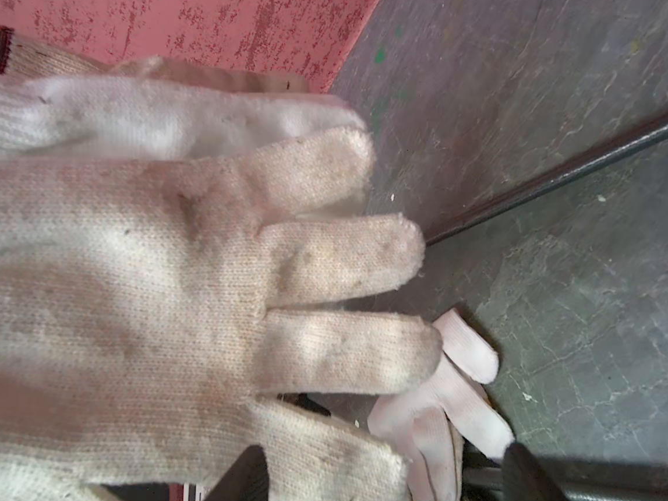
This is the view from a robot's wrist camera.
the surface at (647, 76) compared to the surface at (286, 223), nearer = surface at (286, 223)
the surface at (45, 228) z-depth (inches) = 5.2
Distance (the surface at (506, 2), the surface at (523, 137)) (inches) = 5.3
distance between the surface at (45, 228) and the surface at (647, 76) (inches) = 12.8
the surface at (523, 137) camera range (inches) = 12.1
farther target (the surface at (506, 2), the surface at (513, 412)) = surface at (506, 2)
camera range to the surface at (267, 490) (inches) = 4.1
